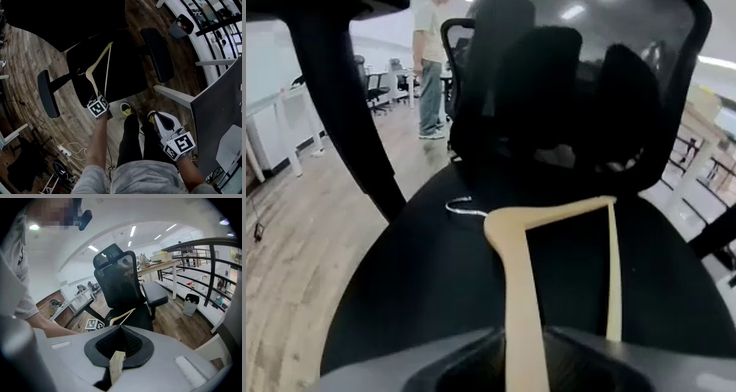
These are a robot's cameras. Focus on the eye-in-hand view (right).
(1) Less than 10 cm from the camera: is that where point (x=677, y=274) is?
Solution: No
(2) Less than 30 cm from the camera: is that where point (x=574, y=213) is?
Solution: Yes
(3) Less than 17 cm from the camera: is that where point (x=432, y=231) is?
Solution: No
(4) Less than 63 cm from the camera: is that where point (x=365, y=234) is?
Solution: No
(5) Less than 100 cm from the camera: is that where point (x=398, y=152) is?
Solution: No
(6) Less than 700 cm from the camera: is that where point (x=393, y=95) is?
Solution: Yes
